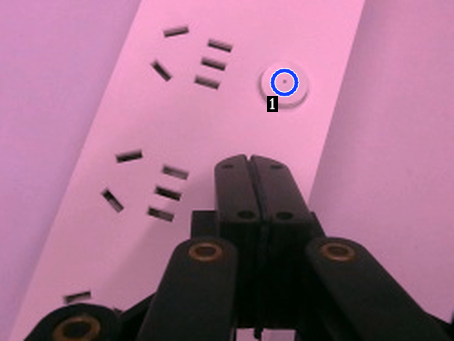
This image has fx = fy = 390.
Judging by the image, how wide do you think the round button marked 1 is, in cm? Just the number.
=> 1.5
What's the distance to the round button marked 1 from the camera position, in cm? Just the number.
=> 11.7
